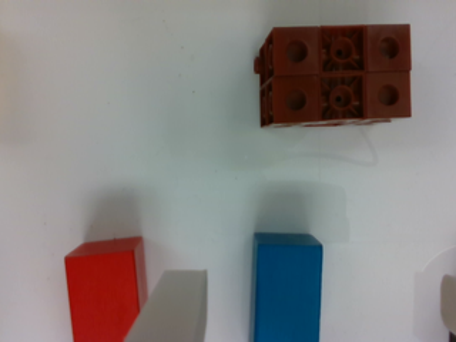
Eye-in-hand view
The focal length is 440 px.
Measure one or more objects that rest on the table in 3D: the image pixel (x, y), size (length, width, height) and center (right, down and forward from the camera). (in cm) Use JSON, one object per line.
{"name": "red rectangular block", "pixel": [327, 76], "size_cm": [5.9, 3.9, 3.8], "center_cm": [4.4, -3.9, 19.4]}
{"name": "brown plastic block", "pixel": [287, 50], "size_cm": [2.2, 1.8, 3.8], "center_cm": [2.4, -4.9, 19.3]}
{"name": "brown plastic block", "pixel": [285, 100], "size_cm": [2.1, 1.9, 3.8], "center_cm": [2.5, -2.9, 19.4]}

